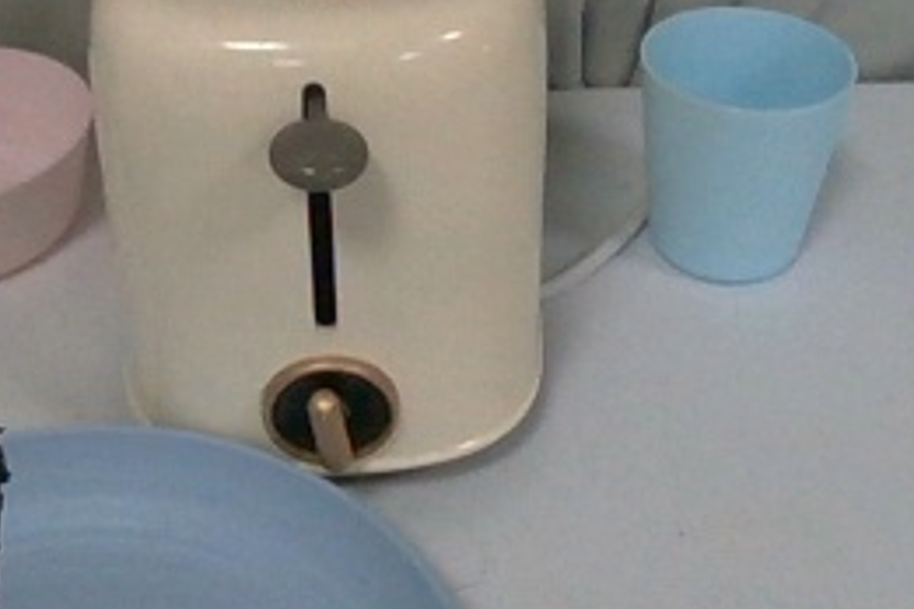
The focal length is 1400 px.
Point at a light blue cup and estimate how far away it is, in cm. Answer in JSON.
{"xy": [754, 173], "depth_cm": 48.7}
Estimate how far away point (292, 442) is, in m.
0.413
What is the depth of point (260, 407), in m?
0.409
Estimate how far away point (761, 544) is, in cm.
42.2
